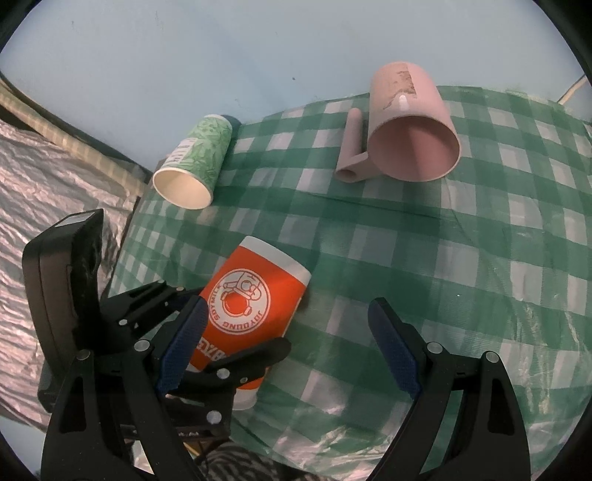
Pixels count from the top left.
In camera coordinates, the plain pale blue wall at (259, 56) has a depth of 20.8 cm.
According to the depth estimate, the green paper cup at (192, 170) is 23.7 cm from the camera.
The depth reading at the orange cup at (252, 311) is 13.3 cm.
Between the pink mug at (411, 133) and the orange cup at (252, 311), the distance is 19.5 cm.
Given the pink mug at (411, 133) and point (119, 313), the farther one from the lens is the pink mug at (411, 133).
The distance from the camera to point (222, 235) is 25.4 cm.
